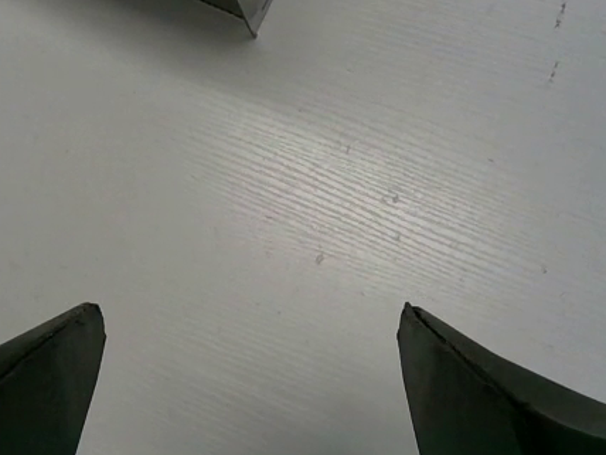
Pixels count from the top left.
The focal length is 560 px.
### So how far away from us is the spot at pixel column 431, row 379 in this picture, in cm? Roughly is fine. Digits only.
12

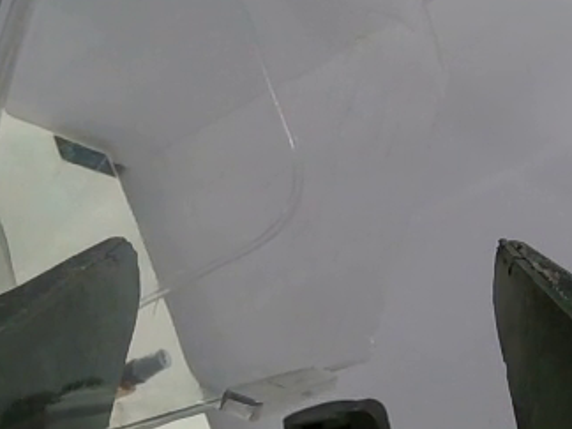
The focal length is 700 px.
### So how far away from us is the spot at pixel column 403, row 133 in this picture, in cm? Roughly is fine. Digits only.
84

